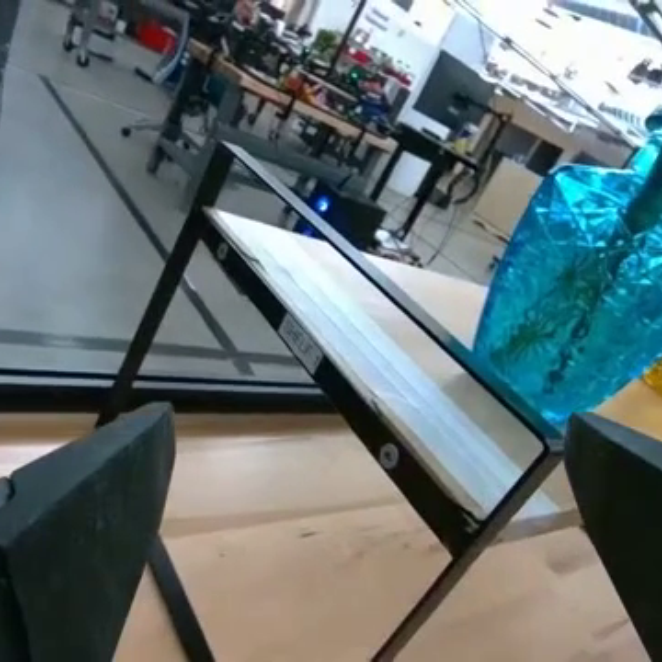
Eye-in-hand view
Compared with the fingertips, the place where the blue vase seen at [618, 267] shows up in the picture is higher.
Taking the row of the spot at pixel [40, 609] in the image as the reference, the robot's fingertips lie above it.
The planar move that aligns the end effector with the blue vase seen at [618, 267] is 9.7 cm to the right and 0.5 cm up.
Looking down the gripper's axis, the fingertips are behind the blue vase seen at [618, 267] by 11.7 cm.
